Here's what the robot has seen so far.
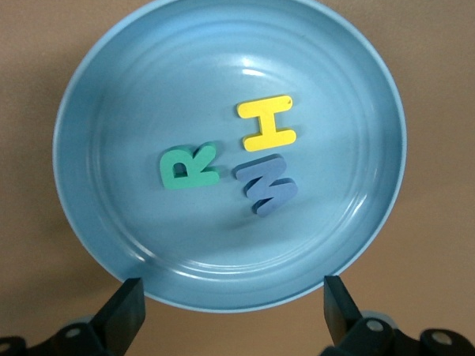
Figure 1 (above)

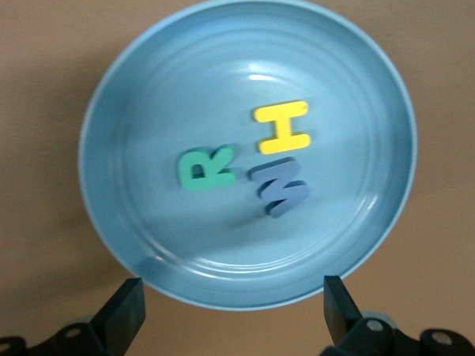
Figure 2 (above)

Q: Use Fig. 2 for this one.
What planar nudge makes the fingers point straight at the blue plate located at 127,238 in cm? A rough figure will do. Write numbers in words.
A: left by seven centimetres, up by one centimetre
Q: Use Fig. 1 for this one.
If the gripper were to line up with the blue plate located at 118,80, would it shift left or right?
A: left
